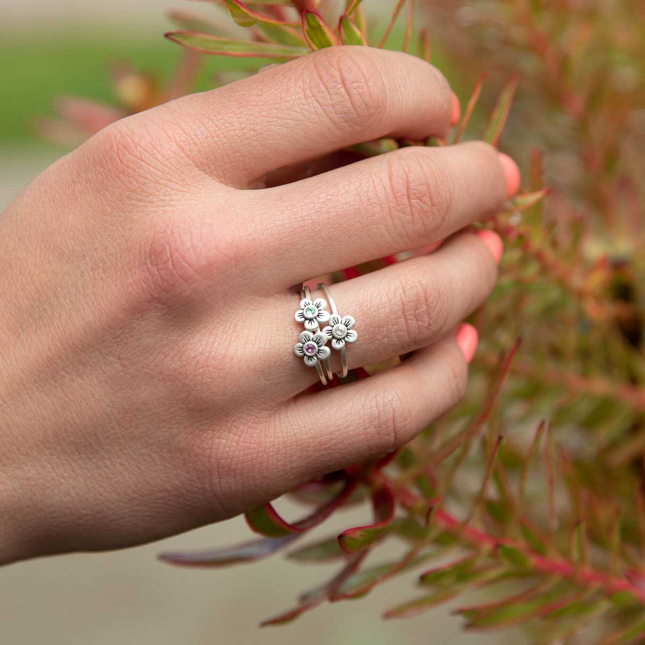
**Question:** What's the real length of the sterling silver jewelry at (339, 331), longest dimension? Roughly is fine. Reply in plain English.
**Answer:** Roughly 2 cm at its longest.

**Question:** Give an estimate of the overall length of the silver flower ring at (314, 335). Roughly is fine. Reply in plain English.
**Answer:** I make the silver flower ring at (314, 335) about 2 cm.

**Question:** What distance is the stacked ring set from the camera at? Roughly is fine. Reply in plain English.
**Answer:** Maybe 19 cm.

**Question:** How long is the stacked ring set, as best you can tell? Roughly is fine. Reply in plain English.
**Answer:** Looks like 2 cm.

